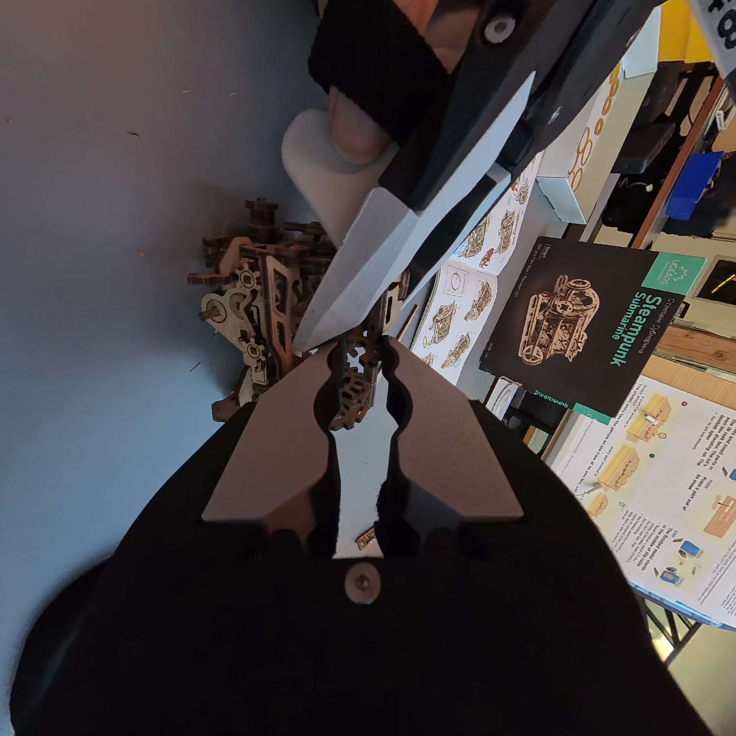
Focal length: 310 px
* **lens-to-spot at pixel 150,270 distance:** 0.129 m
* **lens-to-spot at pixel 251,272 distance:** 0.117 m
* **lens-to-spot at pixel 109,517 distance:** 0.158 m
